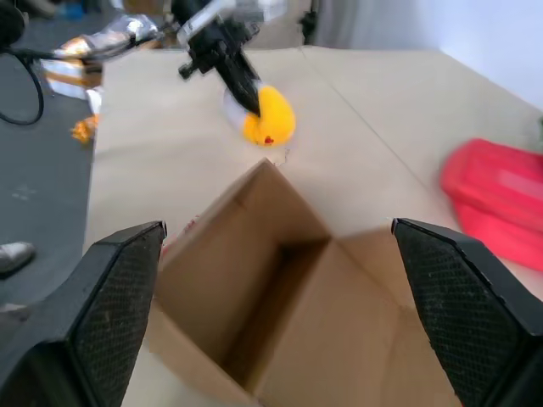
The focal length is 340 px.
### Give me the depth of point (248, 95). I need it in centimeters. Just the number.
36.5

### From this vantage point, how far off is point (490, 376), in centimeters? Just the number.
6.2

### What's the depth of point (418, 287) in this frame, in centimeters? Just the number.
8.8

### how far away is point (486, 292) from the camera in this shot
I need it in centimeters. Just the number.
6.3

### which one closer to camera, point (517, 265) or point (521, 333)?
point (521, 333)

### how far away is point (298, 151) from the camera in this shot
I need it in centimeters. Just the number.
44.2

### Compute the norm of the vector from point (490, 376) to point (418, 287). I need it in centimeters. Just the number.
2.8

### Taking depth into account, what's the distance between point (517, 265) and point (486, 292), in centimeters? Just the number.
35.2

